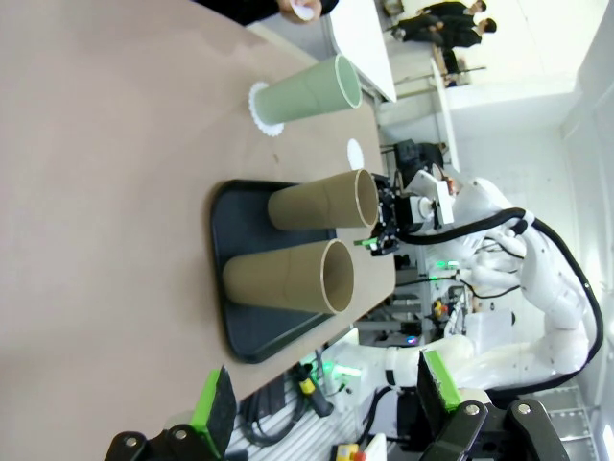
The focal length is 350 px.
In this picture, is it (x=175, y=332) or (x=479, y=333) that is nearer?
(x=175, y=332)

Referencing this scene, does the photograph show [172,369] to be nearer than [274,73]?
Yes

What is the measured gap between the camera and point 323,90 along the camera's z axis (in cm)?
47.3

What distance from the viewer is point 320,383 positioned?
89.1 cm

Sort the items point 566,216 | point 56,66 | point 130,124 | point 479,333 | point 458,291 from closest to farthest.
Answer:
1. point 56,66
2. point 130,124
3. point 479,333
4. point 458,291
5. point 566,216

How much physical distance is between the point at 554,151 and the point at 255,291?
4836 mm

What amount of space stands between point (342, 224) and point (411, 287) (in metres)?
1.927

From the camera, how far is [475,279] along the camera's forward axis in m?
2.051

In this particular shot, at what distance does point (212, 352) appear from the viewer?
0.424 meters

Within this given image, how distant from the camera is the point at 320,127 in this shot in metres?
0.737

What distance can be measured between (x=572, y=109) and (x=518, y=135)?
0.929 metres

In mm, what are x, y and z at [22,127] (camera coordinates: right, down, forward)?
(-265, -100, 234)

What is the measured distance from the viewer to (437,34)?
9.872 ft

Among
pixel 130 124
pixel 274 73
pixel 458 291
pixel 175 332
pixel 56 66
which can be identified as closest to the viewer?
pixel 56 66

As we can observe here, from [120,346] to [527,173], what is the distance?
4.871 meters

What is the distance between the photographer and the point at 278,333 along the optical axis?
54.4 cm

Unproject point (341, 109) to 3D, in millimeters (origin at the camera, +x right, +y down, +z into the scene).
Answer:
(49, -189, 499)

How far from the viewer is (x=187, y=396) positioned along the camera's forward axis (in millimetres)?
378

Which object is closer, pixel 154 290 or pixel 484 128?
pixel 154 290

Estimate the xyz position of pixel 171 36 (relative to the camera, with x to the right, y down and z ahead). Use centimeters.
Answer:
(-18.5, -26.9, 39.3)

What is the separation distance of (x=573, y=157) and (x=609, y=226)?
1192 millimetres

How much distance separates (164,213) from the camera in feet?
1.256

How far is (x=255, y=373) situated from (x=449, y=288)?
2211 mm
